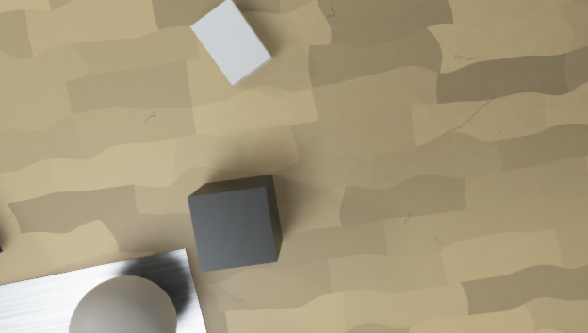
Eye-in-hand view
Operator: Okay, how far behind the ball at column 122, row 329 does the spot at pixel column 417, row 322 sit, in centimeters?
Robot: The offset in depth of the spot at pixel column 417, row 322 relative to the ball at column 122, row 329 is 3.7 cm.
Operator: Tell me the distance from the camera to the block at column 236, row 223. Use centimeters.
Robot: From the viewpoint of this photo, the block at column 236, row 223 is 21.1 cm away.
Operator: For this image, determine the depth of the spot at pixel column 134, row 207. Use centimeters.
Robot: The range from the camera to the spot at pixel column 134, row 207 is 24.4 cm.
